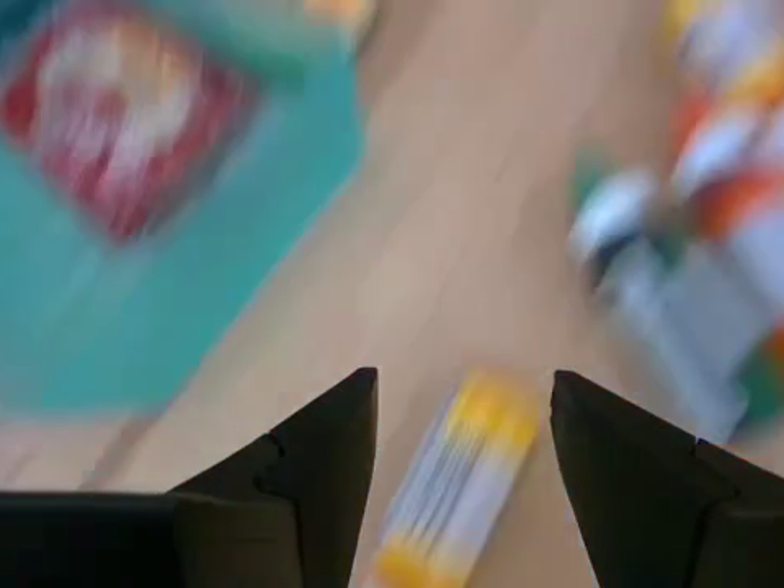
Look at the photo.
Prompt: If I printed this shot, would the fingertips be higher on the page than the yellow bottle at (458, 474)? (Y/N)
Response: Y

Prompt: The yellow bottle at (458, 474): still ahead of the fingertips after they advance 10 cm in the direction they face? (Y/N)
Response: N

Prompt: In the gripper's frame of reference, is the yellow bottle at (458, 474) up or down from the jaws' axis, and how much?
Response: 6.1 cm down

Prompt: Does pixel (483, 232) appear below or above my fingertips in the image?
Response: above

